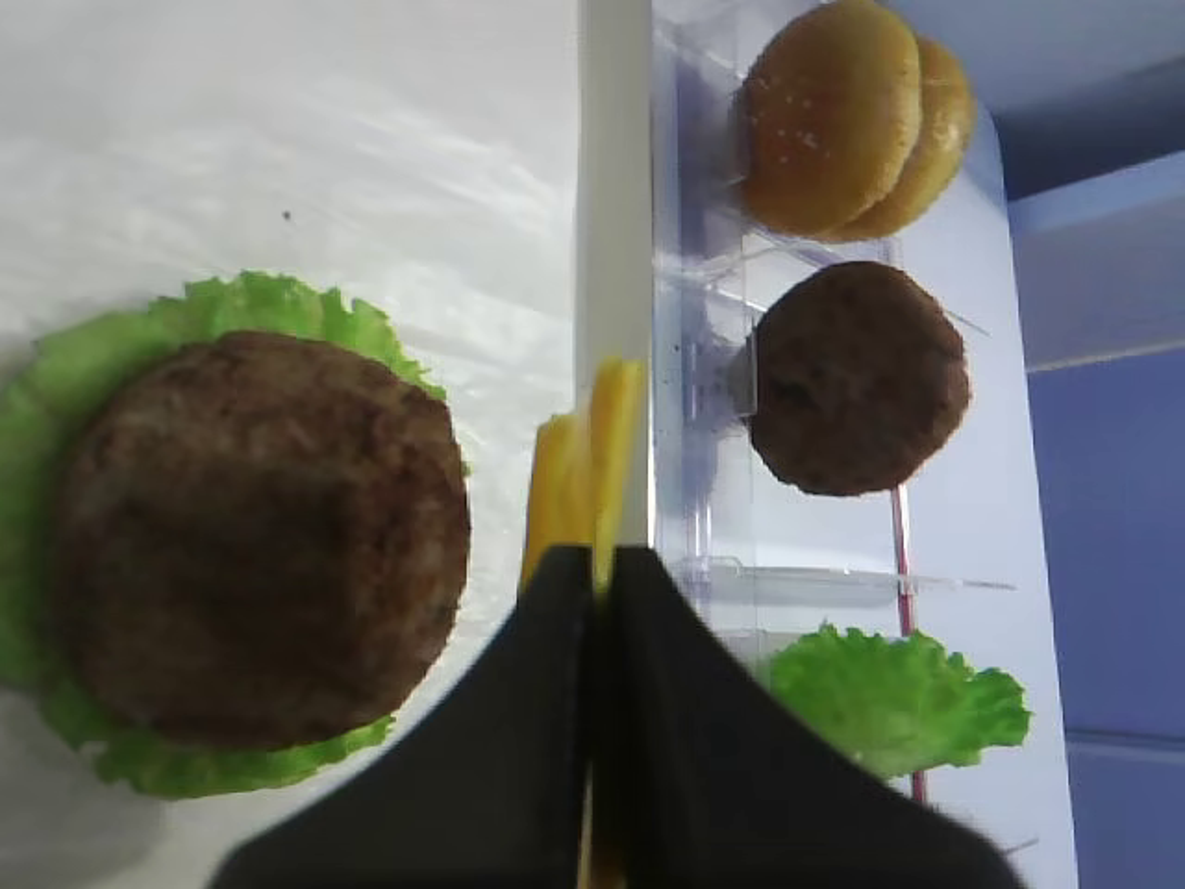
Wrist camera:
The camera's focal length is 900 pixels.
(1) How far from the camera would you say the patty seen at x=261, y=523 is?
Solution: Approximately 18.5 cm.
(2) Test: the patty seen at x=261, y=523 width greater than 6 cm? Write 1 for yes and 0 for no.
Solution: 1
